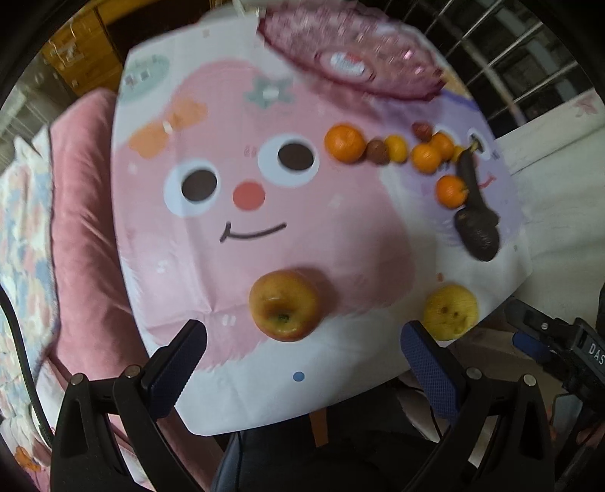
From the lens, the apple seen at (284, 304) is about nineteen centimetres away.
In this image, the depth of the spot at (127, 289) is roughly twenty-two centimetres.
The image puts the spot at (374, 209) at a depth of twenty-six centimetres.
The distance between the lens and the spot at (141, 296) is twenty-one centimetres.
